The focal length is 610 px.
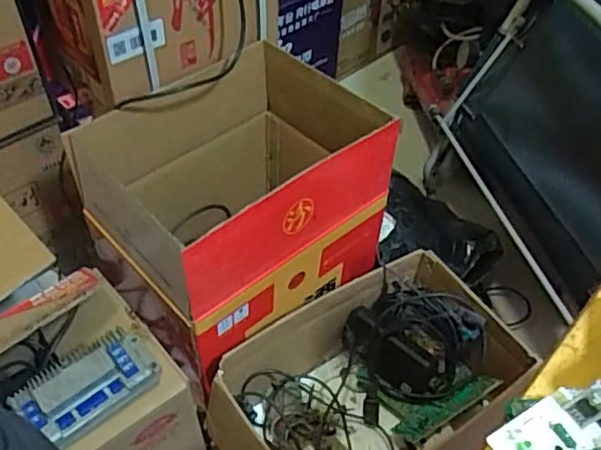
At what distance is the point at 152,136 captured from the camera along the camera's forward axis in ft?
2.93

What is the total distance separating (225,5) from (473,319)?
1.904 ft

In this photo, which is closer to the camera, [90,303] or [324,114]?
[90,303]

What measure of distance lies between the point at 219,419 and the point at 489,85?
69.4cm

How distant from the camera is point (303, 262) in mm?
868

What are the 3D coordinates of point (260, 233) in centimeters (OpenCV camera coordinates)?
(-5.2, 1.2, 77.4)

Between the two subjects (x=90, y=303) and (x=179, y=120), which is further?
(x=179, y=120)

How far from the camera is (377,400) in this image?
3.115 ft

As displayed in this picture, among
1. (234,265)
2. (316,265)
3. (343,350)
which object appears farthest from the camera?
(343,350)

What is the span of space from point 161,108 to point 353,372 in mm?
508

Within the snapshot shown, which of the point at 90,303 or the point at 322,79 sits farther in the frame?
the point at 322,79

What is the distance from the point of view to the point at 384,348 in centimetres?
92.6

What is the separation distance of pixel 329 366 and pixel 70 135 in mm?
543

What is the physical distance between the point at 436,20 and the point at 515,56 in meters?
0.32

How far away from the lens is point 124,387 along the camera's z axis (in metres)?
0.66

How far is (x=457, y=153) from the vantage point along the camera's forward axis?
1.14 metres

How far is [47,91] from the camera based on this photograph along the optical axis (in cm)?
92.8

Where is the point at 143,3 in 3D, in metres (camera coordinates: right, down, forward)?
(-0.208, -0.292, 0.805)

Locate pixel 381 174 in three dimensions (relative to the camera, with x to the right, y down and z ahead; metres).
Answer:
(0.117, -0.072, 0.908)

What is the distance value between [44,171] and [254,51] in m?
0.42

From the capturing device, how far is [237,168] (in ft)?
3.57

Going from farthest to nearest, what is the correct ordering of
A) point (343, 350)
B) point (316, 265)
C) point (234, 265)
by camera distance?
point (343, 350) > point (316, 265) > point (234, 265)

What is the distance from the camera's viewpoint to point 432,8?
1290 millimetres
